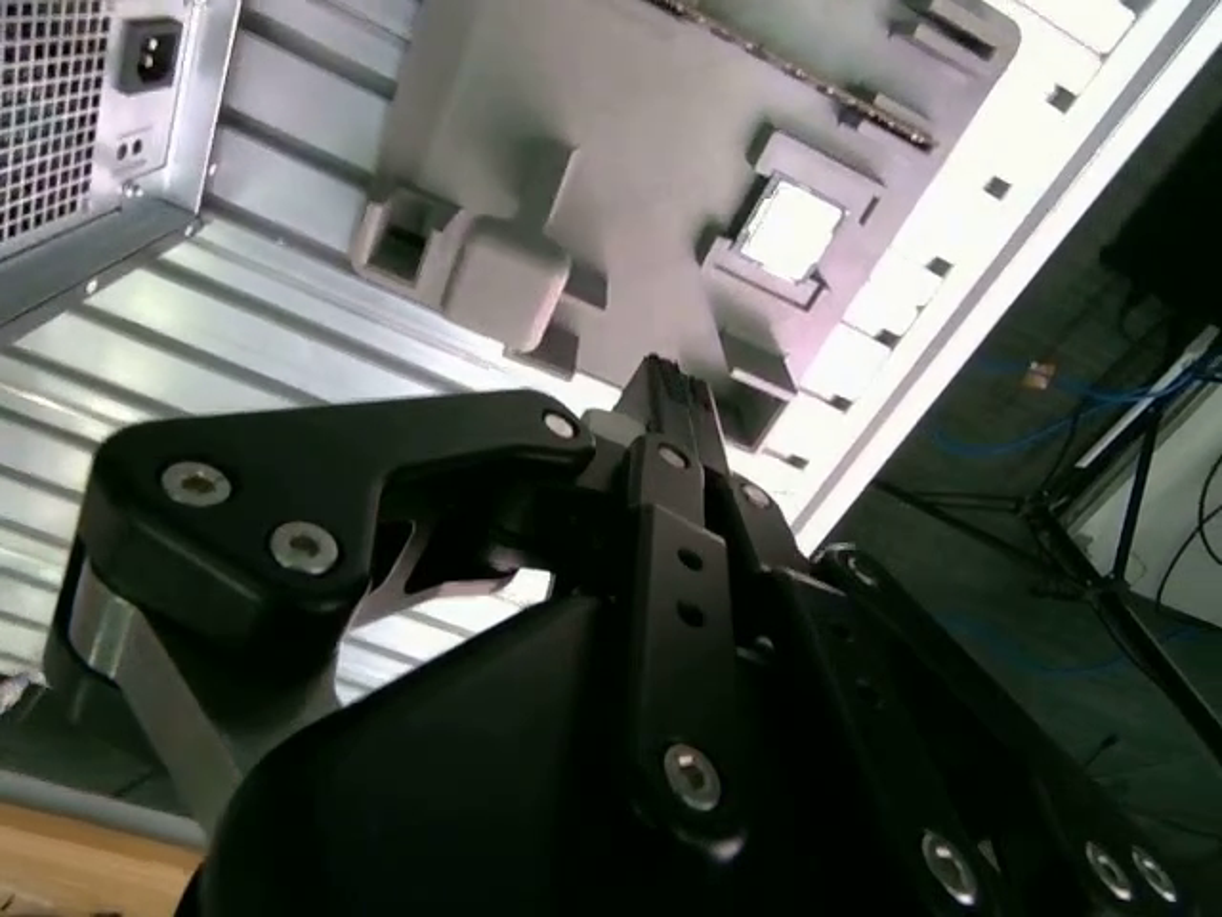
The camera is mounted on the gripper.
**What's the cpu's width?**
36mm

**The fixture at [632, 113] and the cpu at [791, 226]: distance?**
81mm

